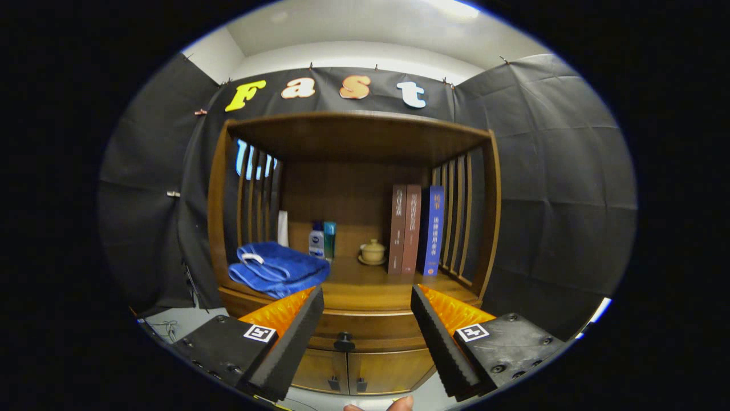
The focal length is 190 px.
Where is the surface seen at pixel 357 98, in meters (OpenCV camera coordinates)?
(-0.075, -0.826, 0.964)

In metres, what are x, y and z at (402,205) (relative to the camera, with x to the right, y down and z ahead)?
(0.084, -0.023, 0.460)

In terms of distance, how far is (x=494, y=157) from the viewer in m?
0.291

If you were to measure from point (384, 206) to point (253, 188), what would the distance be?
0.410m

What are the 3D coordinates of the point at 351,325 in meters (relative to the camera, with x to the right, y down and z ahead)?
(-0.030, 0.219, 0.263)

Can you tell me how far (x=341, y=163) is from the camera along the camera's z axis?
615mm

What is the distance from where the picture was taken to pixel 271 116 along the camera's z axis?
26.9 centimetres

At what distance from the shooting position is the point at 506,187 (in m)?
0.732

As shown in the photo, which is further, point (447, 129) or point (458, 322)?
point (447, 129)

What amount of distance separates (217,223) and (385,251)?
45.9 cm

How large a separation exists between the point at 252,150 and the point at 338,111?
29.3cm

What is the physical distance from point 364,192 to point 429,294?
0.524 metres

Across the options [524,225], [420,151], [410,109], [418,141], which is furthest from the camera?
[410,109]

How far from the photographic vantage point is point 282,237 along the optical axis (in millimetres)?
523

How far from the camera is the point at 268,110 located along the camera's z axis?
34.66 inches

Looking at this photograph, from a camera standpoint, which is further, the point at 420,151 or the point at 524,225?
the point at 524,225

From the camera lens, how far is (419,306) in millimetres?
115

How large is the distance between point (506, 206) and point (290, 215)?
0.941 metres

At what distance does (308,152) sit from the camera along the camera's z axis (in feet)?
1.598

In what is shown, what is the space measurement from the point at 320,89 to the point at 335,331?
1.363 meters

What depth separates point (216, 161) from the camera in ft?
0.822

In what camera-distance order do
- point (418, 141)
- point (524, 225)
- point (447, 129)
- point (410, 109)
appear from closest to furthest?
point (447, 129), point (418, 141), point (524, 225), point (410, 109)

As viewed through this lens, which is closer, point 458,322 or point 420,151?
point 458,322
